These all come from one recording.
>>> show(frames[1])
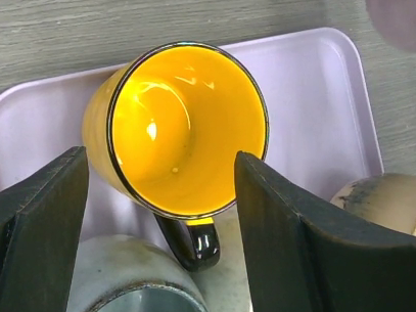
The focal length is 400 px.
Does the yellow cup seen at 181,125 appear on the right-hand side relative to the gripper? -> yep
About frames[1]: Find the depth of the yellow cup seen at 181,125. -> The distance from the camera to the yellow cup seen at 181,125 is 28 cm.
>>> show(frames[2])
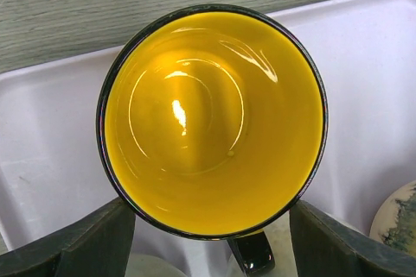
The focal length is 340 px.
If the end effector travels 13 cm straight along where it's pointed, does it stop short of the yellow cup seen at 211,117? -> nope
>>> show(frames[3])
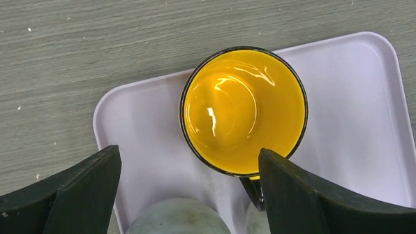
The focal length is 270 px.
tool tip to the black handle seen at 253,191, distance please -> Right now, the black handle seen at 253,191 is 8 cm from the gripper tips.
